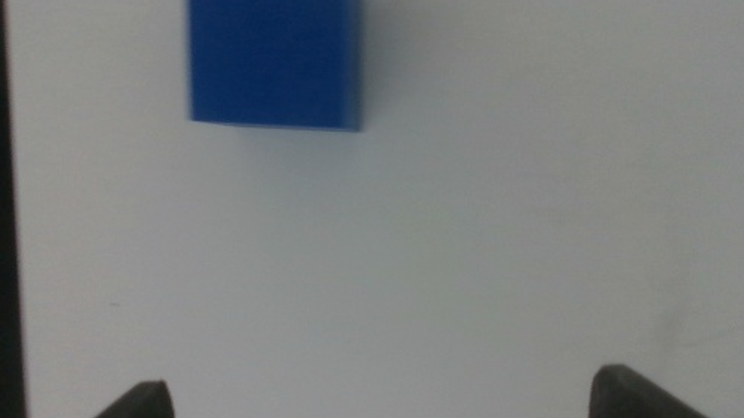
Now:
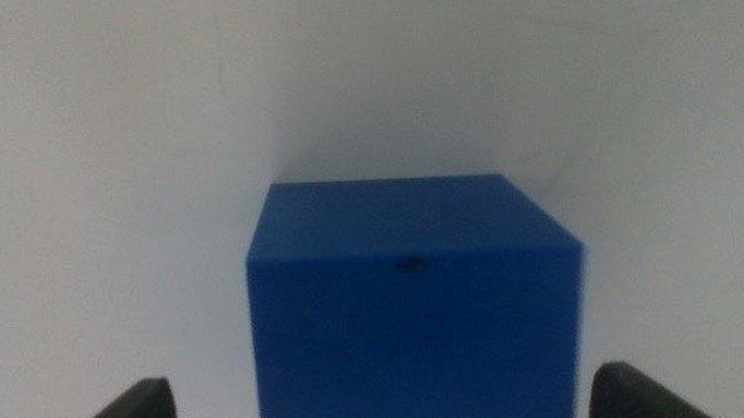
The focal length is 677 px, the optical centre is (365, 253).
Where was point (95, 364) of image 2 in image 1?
[118, 125]
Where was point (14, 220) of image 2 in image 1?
[86, 32]
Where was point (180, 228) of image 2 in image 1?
[176, 42]
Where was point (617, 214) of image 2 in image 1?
[435, 51]
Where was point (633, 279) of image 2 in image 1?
[446, 95]
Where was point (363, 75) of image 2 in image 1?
out of view
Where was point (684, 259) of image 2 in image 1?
[479, 84]
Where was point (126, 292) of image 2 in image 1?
[141, 80]
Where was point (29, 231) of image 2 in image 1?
[93, 38]
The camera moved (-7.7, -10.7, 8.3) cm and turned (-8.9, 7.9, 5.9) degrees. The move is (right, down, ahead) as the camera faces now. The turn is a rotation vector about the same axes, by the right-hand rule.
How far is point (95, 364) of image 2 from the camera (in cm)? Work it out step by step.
In image 1: (118, 125)
Lens distortion: small
Corrected for the turn = (118, 125) rotated by (8.9, -7.9, -5.9) degrees = (-27, 34)
Parallax in y = 34 - 364 = -330 px
Pixels from centre = 34 - 253 = -219 px
Depth = (focal length * move down - pixels from centre * move ahead) / parallax = (677 * (-10.7) - (-219) * 8.3) / (-330) = (-7243.9 - (-1817.7)) / (-330) = -5426.2 / (-330) = 16.4 cm
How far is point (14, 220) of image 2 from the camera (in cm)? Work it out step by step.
In image 1: (86, 32)
Lens distortion: small
Corrected for the turn = (86, 32) rotated by (8.9, -7.9, -5.9) degrees = (-85, -74)
Parallax in y = -74 - 220 = -294 px
Pixels from centre = -74 - 253 = -327 px
Depth = (focal length * move down - pixels from centre * move ahead) / parallax = (677 * (-10.7) - (-327) * 8.3) / (-294) = (-7243.9 - (-2714.1)) / (-294) = -4529.8 / (-294) = 15.4 cm
